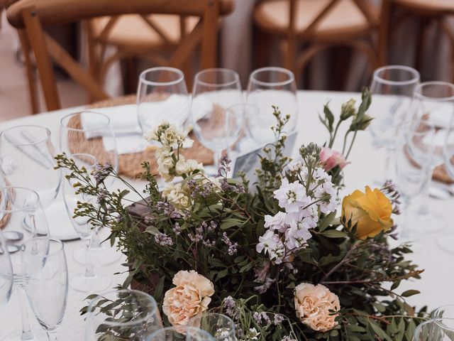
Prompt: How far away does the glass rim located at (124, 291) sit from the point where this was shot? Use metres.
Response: 1.18 m.

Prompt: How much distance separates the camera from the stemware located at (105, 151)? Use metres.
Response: 1.56 m.

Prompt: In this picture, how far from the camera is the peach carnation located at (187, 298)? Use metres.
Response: 1.28 m.

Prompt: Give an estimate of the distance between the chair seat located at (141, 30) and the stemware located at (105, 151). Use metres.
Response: 1.79 m.

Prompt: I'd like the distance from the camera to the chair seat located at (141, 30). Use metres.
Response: 3.31 m.

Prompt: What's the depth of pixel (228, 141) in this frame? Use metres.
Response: 1.71 m.

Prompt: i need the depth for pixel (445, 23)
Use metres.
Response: 3.41 m.

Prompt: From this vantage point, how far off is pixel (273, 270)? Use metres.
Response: 1.33 m.

